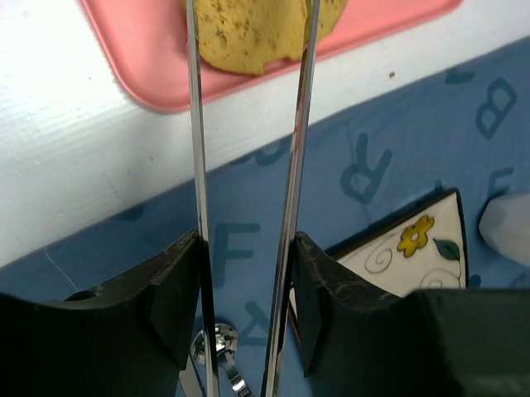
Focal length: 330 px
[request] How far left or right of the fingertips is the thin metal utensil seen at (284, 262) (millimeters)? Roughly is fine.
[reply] 17 millimetres right
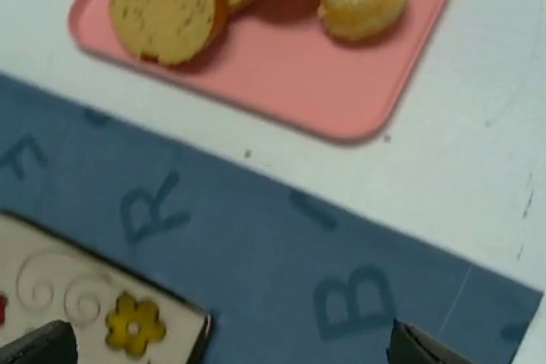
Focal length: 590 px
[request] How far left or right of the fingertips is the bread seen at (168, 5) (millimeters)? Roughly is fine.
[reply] 67 millimetres left
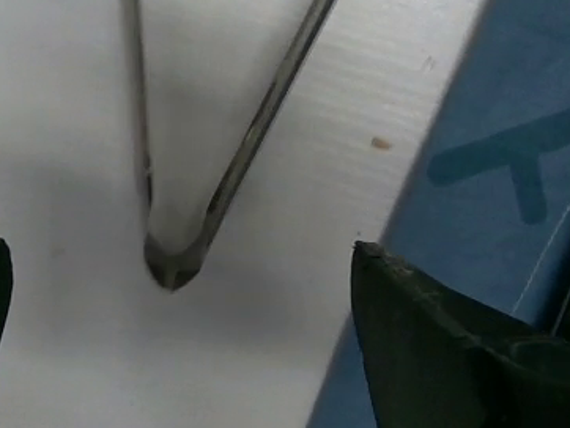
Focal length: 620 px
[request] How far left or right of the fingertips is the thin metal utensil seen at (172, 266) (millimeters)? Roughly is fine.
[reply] 5 millimetres left
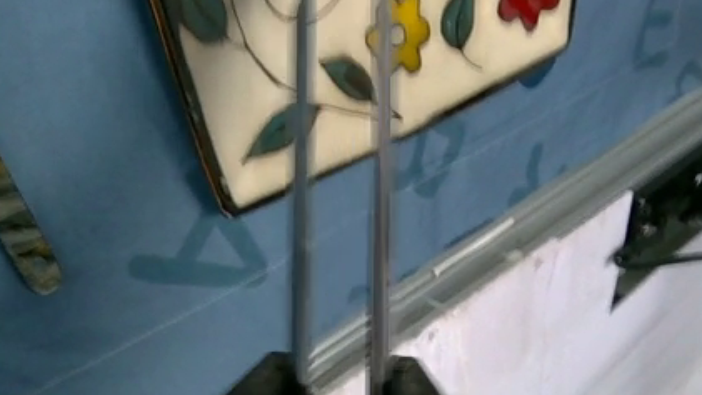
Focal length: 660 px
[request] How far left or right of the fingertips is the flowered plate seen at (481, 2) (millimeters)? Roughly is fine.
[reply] 56 millimetres right
